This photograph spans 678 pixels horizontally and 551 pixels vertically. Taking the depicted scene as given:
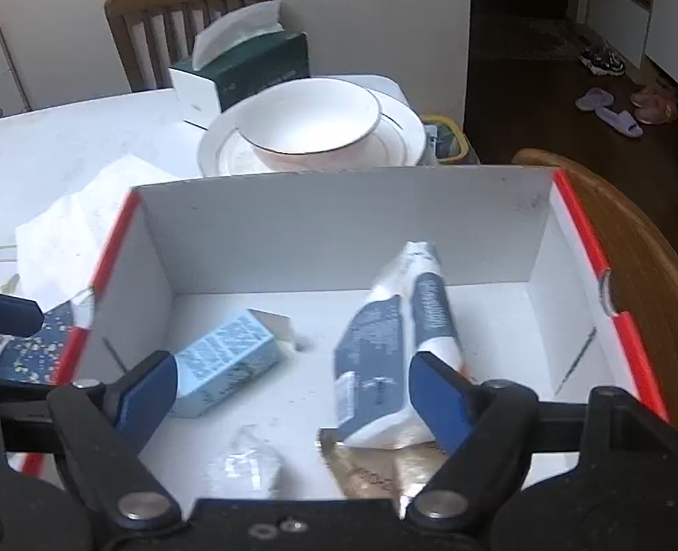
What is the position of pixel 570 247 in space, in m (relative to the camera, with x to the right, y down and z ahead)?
(0.139, -0.015, 0.280)

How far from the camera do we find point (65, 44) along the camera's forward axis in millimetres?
1145

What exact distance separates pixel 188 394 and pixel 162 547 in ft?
0.840

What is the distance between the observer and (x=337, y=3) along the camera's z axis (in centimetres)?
115.0

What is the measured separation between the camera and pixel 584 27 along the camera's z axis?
2.486 meters

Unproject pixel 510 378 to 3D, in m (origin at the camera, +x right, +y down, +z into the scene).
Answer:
(0.116, 0.069, 0.321)

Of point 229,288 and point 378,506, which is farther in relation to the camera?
point 229,288

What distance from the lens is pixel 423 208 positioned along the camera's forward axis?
322mm

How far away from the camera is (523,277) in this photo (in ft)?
1.205

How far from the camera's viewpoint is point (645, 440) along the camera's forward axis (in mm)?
76

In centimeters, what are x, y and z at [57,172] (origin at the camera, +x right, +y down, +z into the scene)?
(-33.4, -12.0, 52.3)

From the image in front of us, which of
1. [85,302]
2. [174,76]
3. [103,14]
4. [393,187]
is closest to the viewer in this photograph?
[85,302]

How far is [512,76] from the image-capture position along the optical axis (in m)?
2.167

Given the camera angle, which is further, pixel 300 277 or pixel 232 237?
pixel 300 277

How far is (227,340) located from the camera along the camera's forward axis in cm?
31.6

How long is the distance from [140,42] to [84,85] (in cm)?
23.8

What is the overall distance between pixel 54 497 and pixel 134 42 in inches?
54.14

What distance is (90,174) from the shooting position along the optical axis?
0.513 m

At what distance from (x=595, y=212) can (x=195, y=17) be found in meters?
1.116

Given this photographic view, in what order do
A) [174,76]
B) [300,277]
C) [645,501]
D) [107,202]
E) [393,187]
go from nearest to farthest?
[645,501] → [393,187] → [300,277] → [107,202] → [174,76]

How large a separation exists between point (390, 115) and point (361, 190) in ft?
0.627

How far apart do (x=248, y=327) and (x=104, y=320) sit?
0.315ft
